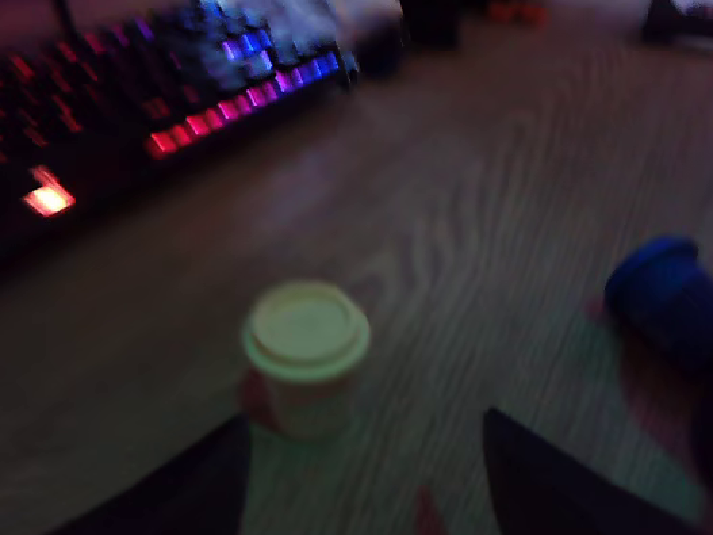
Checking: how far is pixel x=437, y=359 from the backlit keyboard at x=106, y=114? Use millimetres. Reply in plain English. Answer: My estimate is 209 mm.
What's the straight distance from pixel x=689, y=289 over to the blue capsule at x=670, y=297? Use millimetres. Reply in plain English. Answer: It's about 6 mm.
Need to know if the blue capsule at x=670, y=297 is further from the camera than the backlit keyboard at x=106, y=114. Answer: No
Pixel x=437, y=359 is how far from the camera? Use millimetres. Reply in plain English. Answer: I'd say 219 mm.
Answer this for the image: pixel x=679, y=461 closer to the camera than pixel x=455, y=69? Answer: Yes
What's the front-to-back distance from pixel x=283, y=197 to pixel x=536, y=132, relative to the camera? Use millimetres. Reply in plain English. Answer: Close to 55 mm.
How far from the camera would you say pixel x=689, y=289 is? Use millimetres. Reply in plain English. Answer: Close to 208 mm.
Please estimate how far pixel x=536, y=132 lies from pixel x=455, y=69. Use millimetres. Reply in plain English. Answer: Approximately 111 mm.
